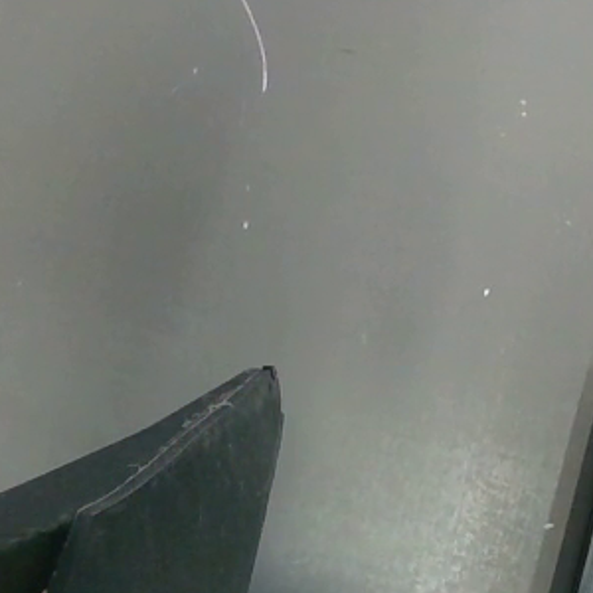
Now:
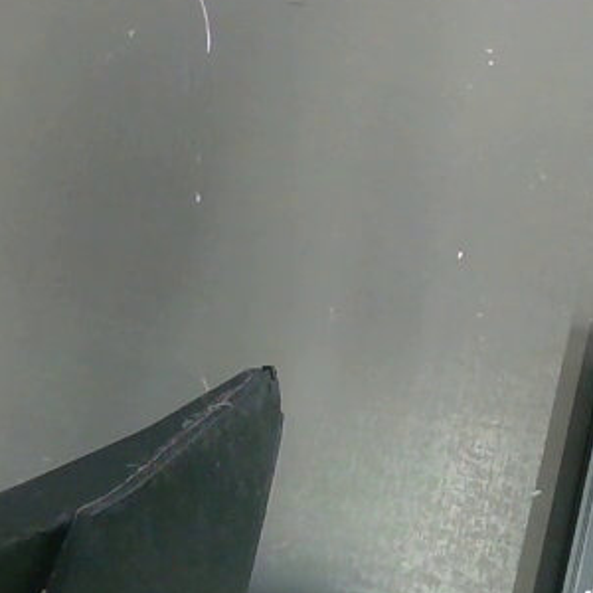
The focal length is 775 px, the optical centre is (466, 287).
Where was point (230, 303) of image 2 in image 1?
[268, 325]
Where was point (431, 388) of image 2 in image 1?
[453, 418]
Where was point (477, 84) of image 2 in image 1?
[510, 132]
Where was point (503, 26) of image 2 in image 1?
[536, 81]
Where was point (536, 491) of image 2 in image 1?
[548, 524]
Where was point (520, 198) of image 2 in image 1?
[546, 242]
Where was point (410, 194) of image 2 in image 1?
[442, 232]
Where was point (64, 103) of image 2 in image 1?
[129, 131]
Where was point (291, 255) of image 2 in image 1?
[328, 284]
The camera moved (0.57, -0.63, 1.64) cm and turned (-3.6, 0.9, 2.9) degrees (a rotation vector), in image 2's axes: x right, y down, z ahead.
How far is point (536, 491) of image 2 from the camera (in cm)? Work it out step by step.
Match in image 1: (548, 524)
Lens distortion: small
Corrected for the turn = (548, 524) rotated by (3.6, -0.9, -2.9) degrees = (545, 467)
Disparity in y = 467 − 491 = -24 px
Pixels from centre = 467 − 287 = 180 px
Depth = (focal length × move down − pixels from centre × move ahead) ÷ disparity = (775 × (-0.63) − 180 × 1.64) ÷ (-24) = (-488.25 − 295.2) ÷ (-24) = -783.45 ÷ (-24) = 32.6 cm
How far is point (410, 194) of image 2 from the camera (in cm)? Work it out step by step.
Match in image 1: (442, 232)
Lens distortion: small
Corrected for the turn = (442, 232) rotated by (3.6, -0.9, -2.9) degrees = (426, 184)
Disparity in x = 426 − 410 = 16 px
Pixels from centre = 426 − 466 = -40 px
Depth = (focal length × move right − pixels from centre × move ahead) ÷ disparity = (775 × 0.57 − (-40) × 1.64) ÷ 16 = (441.75 − (-65.6)) ÷ 16 = 507.35 ÷ 16 = 31.7 cm
